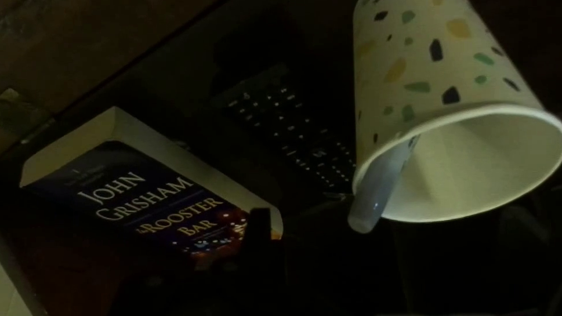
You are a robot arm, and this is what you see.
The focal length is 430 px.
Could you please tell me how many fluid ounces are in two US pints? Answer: There are 32 US fluid ounces in two US pints.
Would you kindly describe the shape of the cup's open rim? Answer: The cup's open rim is round.
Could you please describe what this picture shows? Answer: In a dimly lit scene, a John Grisham book, a dark remote with many buttons, and a white paper cup with colourful speckles and a slender, pale object in its mouth are seen at a tilted angle.
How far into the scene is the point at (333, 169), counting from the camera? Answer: approx. 0.33 m
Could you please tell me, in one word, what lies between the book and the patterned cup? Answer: Remote
